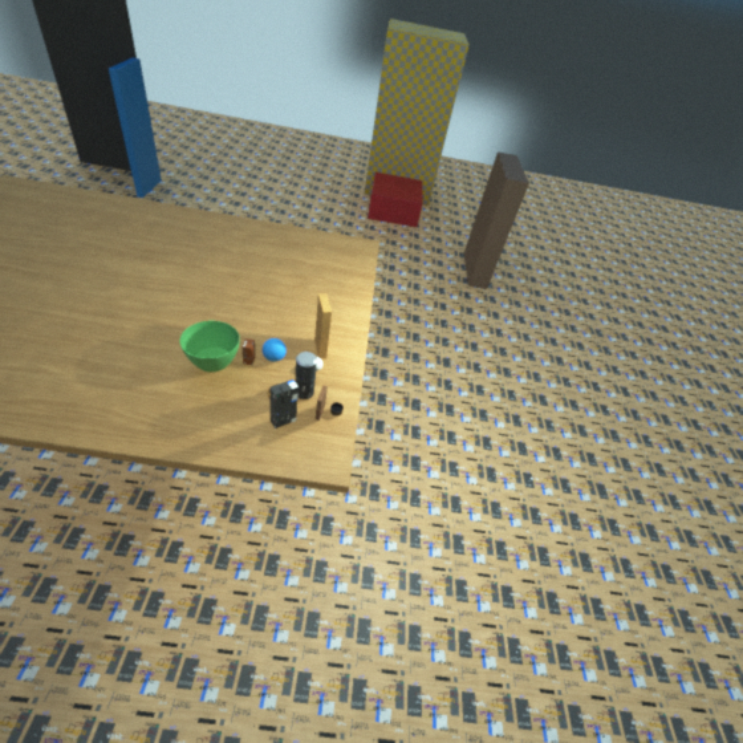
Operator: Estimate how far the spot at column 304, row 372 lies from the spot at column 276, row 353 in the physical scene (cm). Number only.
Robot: 16.0
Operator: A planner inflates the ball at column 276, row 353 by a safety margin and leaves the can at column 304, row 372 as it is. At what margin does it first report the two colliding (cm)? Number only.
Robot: 9.7
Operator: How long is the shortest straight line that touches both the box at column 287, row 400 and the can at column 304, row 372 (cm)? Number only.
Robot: 5.0
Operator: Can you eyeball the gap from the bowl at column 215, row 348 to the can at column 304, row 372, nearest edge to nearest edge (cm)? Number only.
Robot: 17.4
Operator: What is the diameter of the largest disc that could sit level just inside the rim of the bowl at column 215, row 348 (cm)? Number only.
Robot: 14.7
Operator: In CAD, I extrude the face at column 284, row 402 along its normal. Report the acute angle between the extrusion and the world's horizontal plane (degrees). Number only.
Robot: 0
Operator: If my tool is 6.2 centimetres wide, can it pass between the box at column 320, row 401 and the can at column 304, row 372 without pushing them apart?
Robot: nope
